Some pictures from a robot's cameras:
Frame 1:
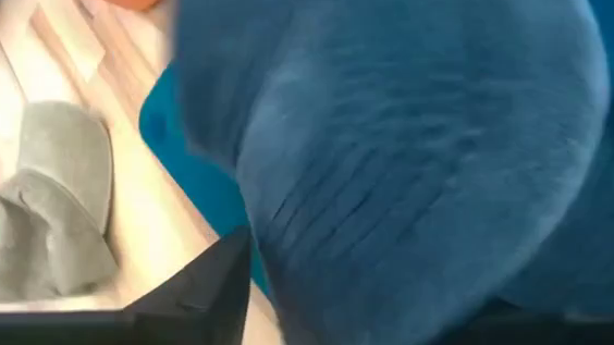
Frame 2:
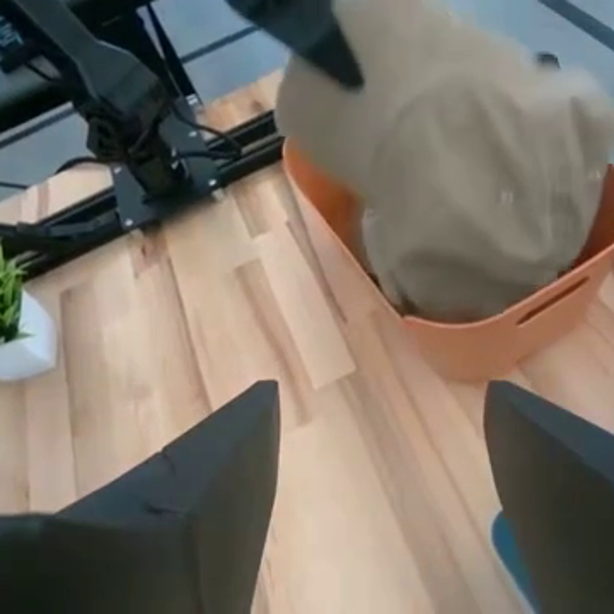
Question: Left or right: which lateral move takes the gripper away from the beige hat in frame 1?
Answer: right

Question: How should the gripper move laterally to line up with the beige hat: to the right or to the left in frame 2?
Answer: right

